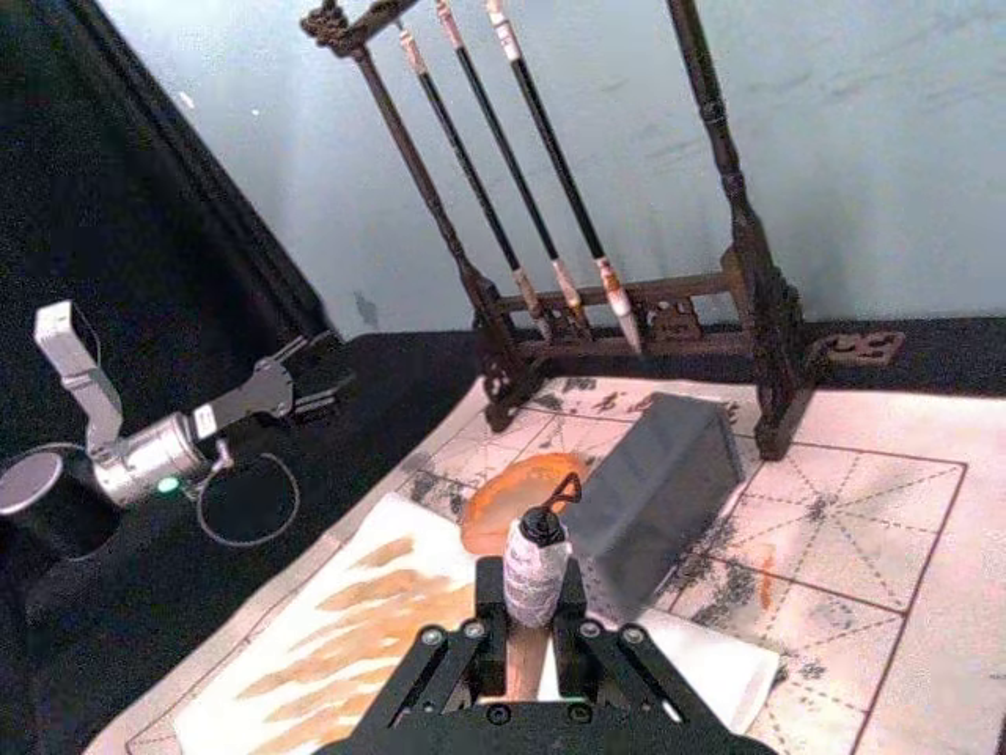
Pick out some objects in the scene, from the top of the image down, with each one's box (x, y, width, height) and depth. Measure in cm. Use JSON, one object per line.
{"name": "dark wooden brush rack", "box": [302, 0, 555, 459], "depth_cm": 37.4}
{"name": "gray rectangular block", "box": [563, 393, 180, 230], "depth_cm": 32.8}
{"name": "orange dish", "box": [461, 453, 127, 102], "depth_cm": 46.2}

